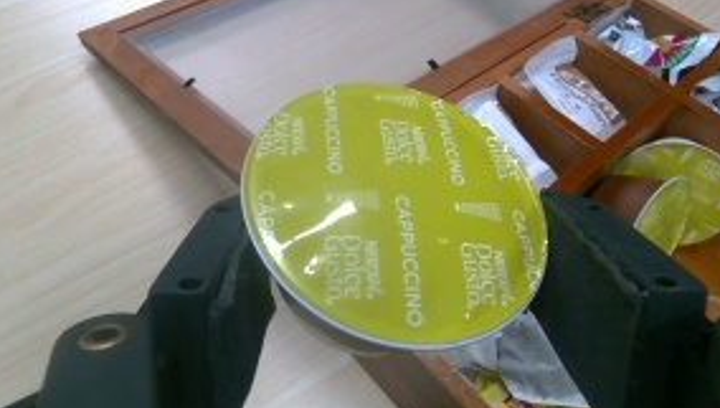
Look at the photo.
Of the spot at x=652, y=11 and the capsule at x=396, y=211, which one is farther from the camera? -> the spot at x=652, y=11
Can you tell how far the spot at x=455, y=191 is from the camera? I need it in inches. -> 3.6 in
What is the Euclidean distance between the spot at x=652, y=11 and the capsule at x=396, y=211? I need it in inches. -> 11.9 in
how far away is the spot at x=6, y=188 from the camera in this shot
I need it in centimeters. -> 26.1 cm
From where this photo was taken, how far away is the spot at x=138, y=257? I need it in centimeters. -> 24.6 cm
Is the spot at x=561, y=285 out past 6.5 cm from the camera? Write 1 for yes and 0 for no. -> 1
